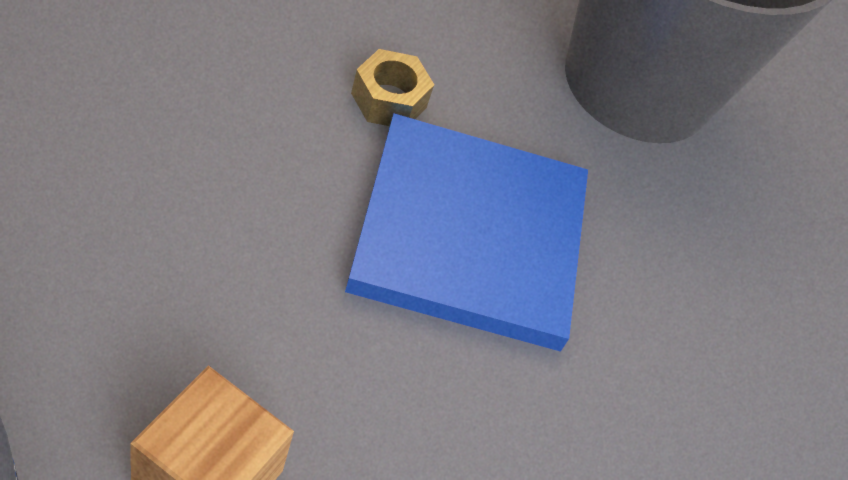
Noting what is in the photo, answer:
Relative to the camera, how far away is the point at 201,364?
1.077ft

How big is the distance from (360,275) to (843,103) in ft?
0.807

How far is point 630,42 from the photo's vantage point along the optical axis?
383 millimetres

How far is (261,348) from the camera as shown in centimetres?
33.6

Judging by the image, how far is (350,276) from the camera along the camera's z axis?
348 millimetres

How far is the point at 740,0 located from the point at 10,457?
335mm

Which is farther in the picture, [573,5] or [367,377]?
[573,5]

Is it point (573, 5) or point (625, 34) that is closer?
point (625, 34)

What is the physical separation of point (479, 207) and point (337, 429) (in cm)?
9.7

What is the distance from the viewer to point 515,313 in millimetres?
354

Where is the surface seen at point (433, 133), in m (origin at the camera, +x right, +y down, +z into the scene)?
(0.004, -0.039, 0.391)

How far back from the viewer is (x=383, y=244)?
358mm

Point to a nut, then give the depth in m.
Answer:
(392,75), 0.408 m

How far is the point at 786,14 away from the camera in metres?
0.354

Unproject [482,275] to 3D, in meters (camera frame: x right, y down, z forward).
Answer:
(0.020, 0.012, 0.360)

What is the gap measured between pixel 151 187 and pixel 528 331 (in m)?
0.136

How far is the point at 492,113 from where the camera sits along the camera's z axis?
1.365 ft

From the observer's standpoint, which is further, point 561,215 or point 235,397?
point 561,215
